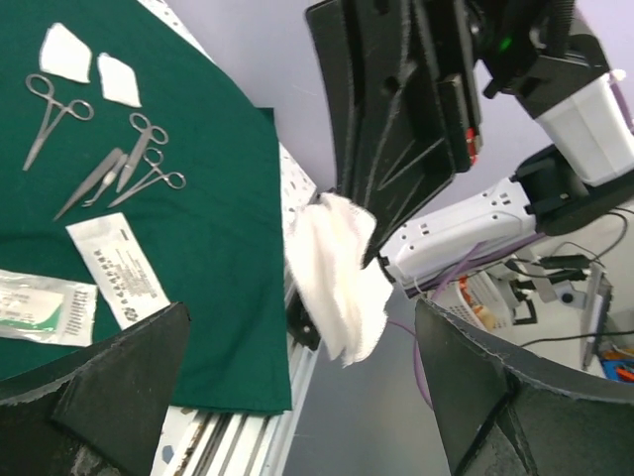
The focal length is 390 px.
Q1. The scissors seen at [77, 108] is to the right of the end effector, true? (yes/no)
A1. no

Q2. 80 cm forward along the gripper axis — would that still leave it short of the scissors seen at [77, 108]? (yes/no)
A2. no

